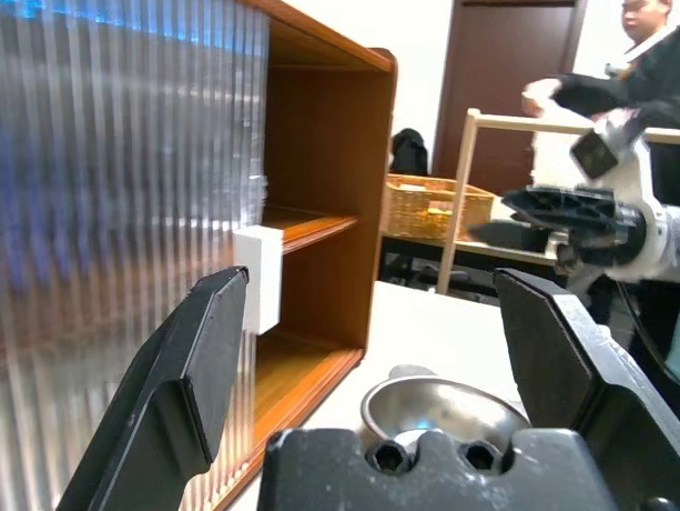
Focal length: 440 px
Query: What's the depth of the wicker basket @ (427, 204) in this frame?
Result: 128 centimetres
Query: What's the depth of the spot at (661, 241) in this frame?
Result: 32 centimetres
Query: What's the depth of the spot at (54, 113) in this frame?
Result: 14 centimetres
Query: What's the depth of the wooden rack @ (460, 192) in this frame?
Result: 98 centimetres
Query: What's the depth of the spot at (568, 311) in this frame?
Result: 8 centimetres
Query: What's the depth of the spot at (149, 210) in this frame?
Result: 19 centimetres
